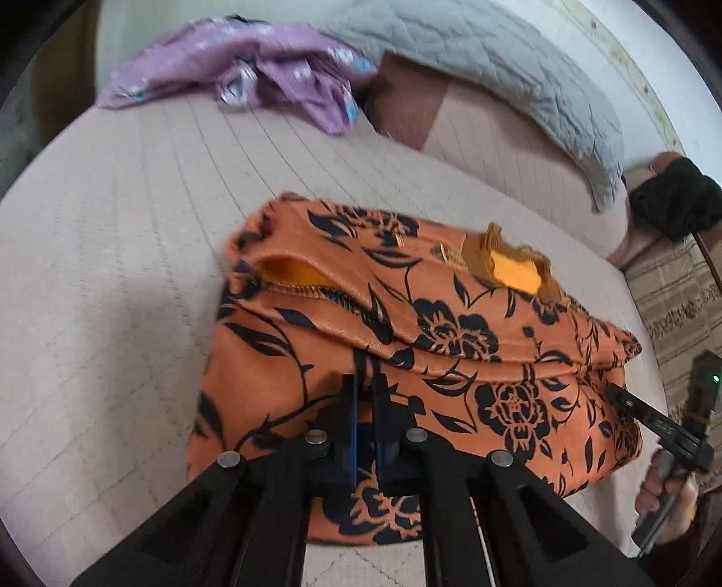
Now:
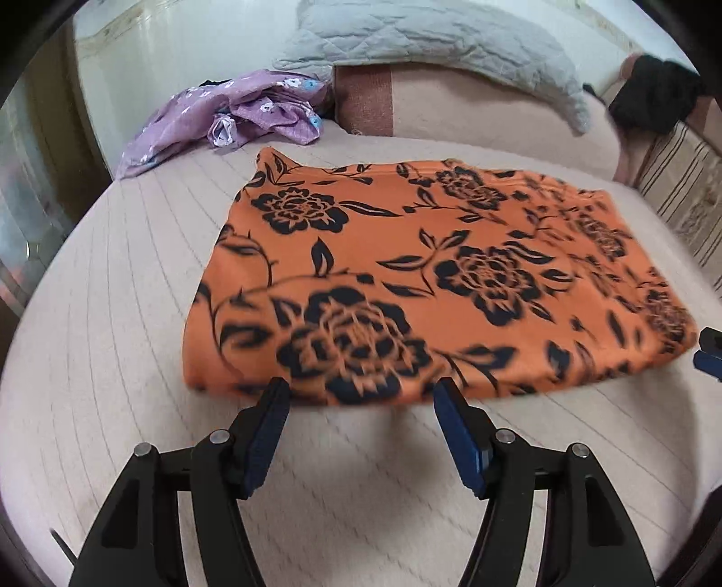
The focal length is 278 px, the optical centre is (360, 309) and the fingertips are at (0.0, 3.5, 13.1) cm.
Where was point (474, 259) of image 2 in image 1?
[506, 385]
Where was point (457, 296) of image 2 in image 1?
[494, 434]
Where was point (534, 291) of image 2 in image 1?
[545, 425]
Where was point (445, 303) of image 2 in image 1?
[484, 439]
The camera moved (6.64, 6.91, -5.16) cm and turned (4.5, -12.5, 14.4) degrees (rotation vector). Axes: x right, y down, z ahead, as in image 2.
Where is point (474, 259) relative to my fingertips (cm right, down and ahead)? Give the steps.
Same point in image 1: (506, 385)
Lens distortion: too large to triangulate
Depth by eye ≈ 16.8 cm
Right of the camera ≈ 7.4 cm
Down from the camera ≈ -3.2 cm
From the fingertips = (right, down, depth) - fingertips = (7.4, -3.2, 16.8) - (0.0, 3.5, 13.1) = (7.4, -6.7, 3.7) cm
If I closed now, would that point be between the fingertips? no
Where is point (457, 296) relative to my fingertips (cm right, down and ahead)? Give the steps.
Same point in image 1: (494, 434)
Lens distortion: too large to triangulate
Depth by eye ≈ 14.9 cm
Right of the camera ≈ 5.4 cm
Down from the camera ≈ -0.7 cm
From the fingertips = (right, down, depth) - fingertips = (5.4, -0.7, 14.9) - (0.0, 3.5, 13.1) = (5.4, -4.2, 1.8) cm
If I closed now, would that point be between the fingertips? no
